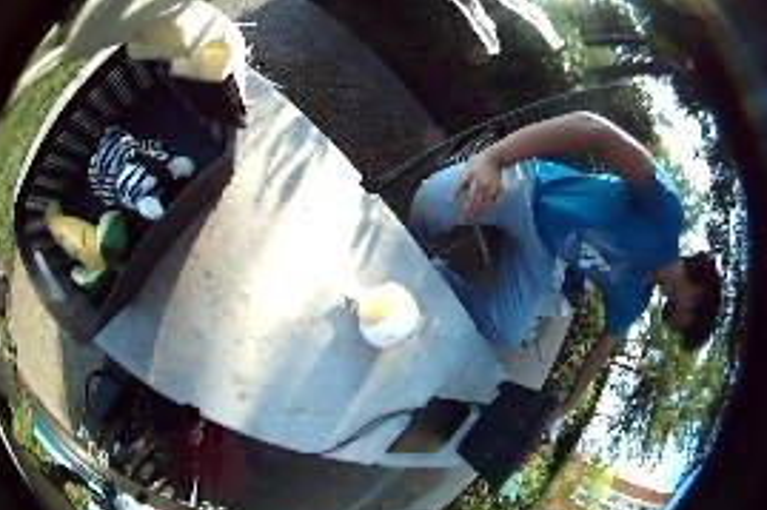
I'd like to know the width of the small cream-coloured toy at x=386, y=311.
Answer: 0.10 m.
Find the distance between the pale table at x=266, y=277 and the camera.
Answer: 0.35 m.
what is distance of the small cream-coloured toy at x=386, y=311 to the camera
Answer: 0.37 m.
